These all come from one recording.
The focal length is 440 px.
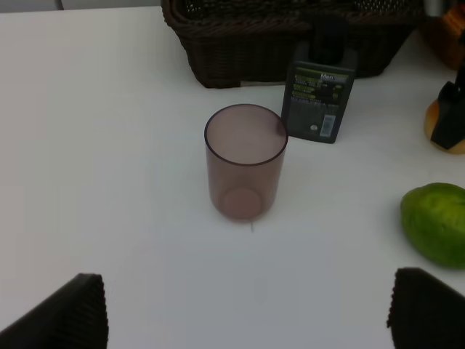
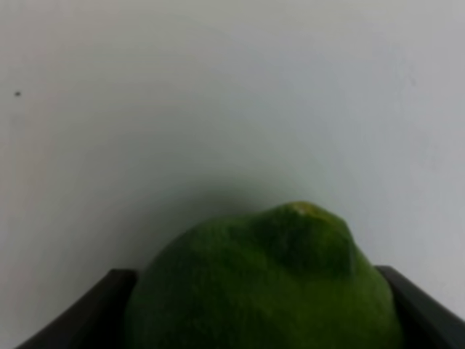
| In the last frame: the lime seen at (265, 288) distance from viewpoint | 0.08 metres |
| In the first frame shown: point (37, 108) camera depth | 0.50 metres |
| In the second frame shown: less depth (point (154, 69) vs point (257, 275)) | point (257, 275) |
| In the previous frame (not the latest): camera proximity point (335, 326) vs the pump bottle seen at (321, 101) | point (335, 326) |
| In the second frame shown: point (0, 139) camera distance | 0.10 metres |
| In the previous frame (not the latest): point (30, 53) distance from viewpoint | 0.55 metres |
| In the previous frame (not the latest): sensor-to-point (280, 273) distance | 0.39 metres |
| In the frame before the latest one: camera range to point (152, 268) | 0.39 metres |
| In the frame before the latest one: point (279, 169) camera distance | 0.37 metres |
